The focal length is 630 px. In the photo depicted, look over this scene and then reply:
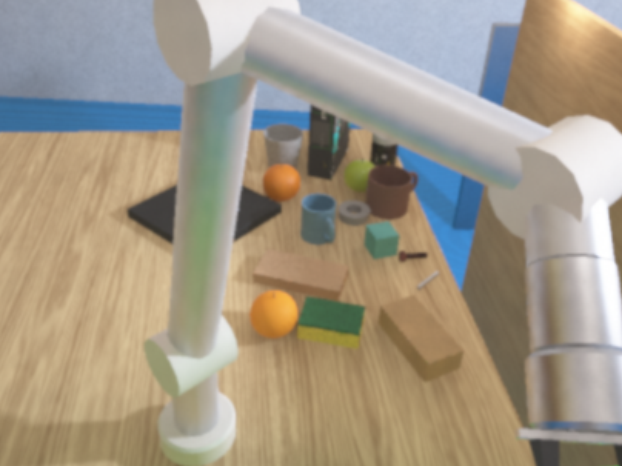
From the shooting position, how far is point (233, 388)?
0.929 meters

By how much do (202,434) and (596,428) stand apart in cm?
55.9

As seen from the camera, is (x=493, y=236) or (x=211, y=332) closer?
(x=211, y=332)

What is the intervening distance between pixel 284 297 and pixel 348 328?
0.111 meters

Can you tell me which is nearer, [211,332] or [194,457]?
[211,332]

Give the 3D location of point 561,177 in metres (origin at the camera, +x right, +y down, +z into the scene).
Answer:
(0.171, -0.038, 0.420)

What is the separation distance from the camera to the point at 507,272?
1.661 meters

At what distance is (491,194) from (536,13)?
1.137 meters

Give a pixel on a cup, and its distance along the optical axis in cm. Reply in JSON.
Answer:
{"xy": [282, 149], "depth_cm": 135.5}

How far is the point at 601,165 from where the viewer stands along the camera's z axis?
1.421 feet

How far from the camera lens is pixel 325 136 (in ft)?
4.405

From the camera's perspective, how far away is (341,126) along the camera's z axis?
1.382 metres

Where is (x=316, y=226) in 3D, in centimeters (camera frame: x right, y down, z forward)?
(1.1, -1.3, 118.5)

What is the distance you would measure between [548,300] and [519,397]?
1326mm

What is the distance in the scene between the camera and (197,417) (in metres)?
0.801

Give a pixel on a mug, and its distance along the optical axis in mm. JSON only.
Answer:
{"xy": [317, 223], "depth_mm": 1180}

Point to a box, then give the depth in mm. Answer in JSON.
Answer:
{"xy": [421, 337], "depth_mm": 967}

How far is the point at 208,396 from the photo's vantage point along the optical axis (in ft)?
2.589

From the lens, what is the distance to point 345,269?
1119 millimetres
